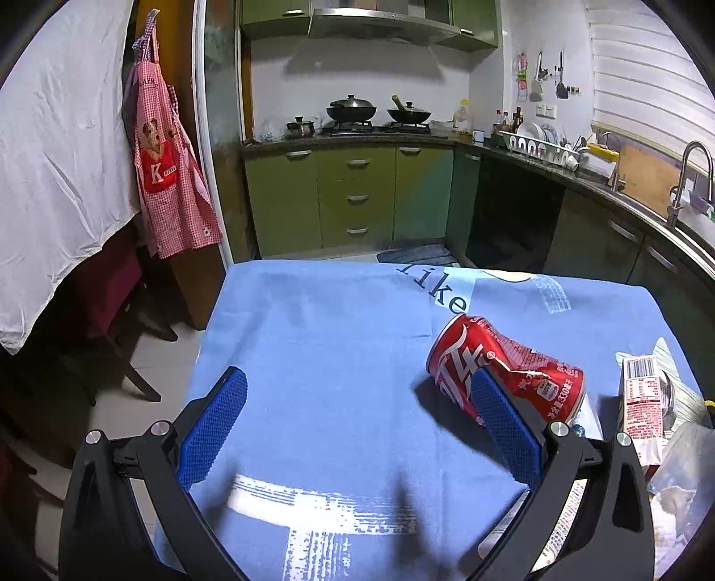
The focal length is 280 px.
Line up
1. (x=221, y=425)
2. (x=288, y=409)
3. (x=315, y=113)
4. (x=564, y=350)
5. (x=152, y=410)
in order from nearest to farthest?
(x=221, y=425)
(x=288, y=409)
(x=564, y=350)
(x=152, y=410)
(x=315, y=113)

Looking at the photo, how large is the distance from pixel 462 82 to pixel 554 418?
2.486m

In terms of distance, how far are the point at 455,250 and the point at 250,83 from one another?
1864mm

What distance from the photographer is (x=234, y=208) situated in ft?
3.976

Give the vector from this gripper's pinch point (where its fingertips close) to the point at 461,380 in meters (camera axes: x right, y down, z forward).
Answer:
(0.070, 0.022, 0.035)

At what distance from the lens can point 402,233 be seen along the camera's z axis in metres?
1.776

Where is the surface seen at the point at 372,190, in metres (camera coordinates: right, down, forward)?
(0.102, -0.619, 1.561)

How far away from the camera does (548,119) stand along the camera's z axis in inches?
45.33

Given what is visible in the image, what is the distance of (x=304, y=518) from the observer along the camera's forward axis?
0.125 m

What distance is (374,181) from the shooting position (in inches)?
60.28

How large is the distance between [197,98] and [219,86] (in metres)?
0.351

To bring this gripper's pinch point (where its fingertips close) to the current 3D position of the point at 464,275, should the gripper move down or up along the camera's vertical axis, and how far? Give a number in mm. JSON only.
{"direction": "up", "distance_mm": 56}

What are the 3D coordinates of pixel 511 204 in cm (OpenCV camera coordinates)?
(76.6, -43.8, 114.1)

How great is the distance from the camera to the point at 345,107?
1.403 metres

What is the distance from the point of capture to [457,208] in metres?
1.622

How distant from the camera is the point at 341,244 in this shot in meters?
1.731

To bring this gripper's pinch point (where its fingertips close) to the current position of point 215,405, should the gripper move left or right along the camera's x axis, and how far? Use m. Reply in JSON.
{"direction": "left", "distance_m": 0.049}

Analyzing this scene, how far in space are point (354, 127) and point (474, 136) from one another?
35.87 inches

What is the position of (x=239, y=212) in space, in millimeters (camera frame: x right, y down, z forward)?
(-599, -422, 1296)

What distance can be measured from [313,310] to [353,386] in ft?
0.320

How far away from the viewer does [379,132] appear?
4.791 ft

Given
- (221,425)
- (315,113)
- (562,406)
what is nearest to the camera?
(221,425)

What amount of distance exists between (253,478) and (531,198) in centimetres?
132.9

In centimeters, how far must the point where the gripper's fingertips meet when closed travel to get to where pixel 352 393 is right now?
8.4

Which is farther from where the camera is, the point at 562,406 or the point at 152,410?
the point at 152,410

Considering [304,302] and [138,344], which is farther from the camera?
[138,344]
